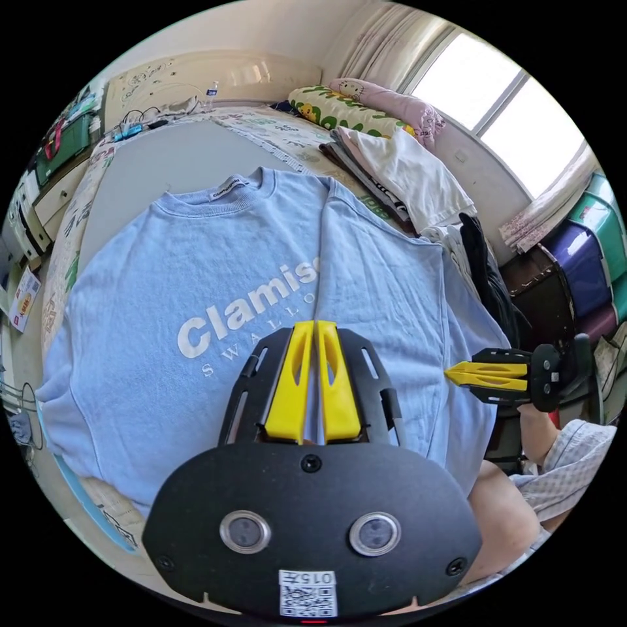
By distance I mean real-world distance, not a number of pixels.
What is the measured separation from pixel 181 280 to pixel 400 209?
44.8 centimetres

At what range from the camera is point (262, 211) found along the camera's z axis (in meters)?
0.23

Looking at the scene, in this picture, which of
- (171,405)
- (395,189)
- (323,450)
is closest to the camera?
(323,450)

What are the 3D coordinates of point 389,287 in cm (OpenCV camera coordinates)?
(10.1, -4.7, 24.3)

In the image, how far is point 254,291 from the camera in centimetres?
18.4

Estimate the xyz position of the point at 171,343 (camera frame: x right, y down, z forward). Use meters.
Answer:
(-0.134, 0.021, 0.136)

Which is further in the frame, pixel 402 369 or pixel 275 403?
pixel 402 369

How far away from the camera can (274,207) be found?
0.24 m

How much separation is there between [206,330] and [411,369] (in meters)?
0.23

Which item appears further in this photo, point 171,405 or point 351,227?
point 351,227

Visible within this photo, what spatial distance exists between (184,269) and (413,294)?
0.995 feet

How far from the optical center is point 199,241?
184mm

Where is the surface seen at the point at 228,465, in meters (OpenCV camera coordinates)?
(-0.028, 0.045, 0.042)

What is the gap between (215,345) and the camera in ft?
0.49

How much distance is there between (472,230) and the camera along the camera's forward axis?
25.7 cm

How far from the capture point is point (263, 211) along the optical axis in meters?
0.23

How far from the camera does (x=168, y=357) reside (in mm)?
130

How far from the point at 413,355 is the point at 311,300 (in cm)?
14.6

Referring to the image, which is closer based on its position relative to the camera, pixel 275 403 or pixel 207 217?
pixel 275 403

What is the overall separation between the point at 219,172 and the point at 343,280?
335 mm

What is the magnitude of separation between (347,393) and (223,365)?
4.73 inches

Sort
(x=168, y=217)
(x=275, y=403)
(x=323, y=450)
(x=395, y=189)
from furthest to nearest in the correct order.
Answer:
1. (x=395, y=189)
2. (x=168, y=217)
3. (x=275, y=403)
4. (x=323, y=450)

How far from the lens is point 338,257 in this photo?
0.23 m
